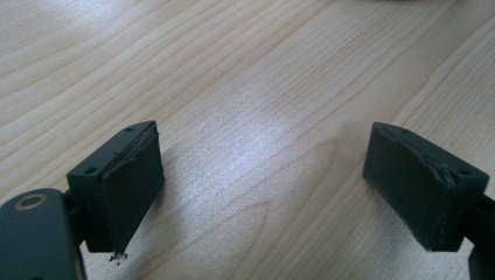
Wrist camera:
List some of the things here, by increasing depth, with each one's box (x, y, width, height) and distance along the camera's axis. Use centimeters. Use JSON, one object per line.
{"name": "dark object", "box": [363, 123, 132, 143], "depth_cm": 6.5}
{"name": "dark object", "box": [0, 121, 165, 158], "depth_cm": 6.6}

